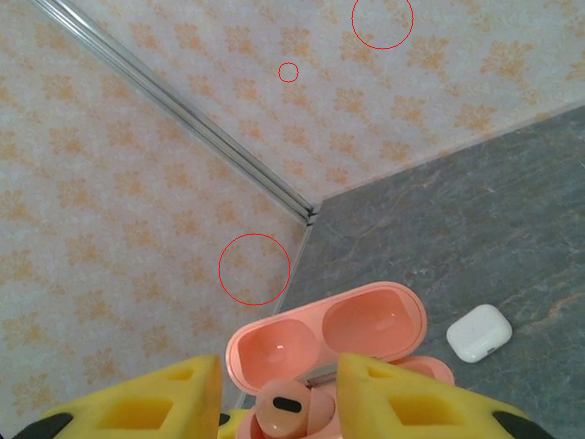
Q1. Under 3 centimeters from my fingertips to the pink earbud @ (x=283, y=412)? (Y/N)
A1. Y

